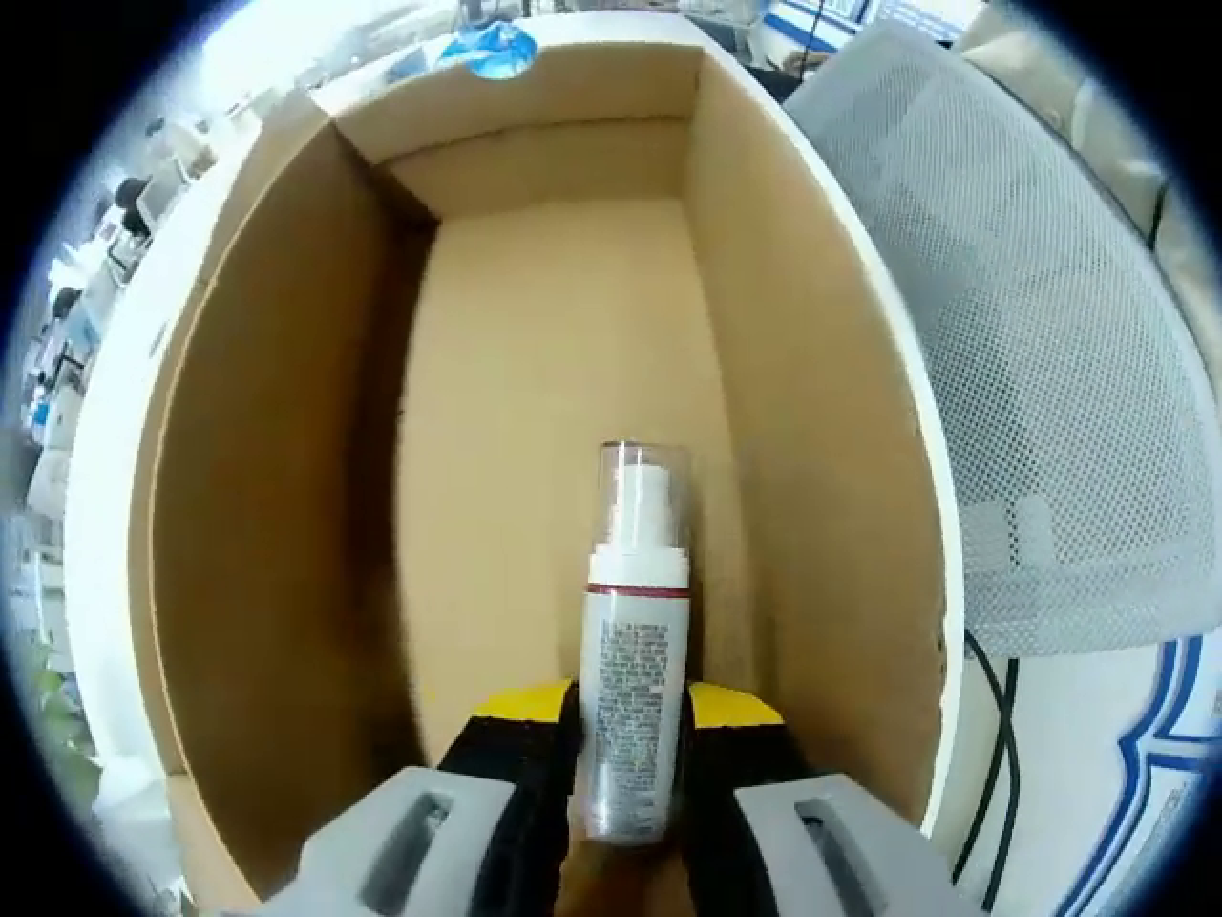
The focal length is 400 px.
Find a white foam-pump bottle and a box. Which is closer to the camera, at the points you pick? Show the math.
White foam-pump bottle: pixel (638, 600), depth ≈ 9.7 cm
Box: pixel (468, 277), depth ≈ 14.6 cm
Comparison: 9.7 < 14.6
Closer: white foam-pump bottle
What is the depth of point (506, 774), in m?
0.060
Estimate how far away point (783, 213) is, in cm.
7.1
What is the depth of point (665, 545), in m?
0.102
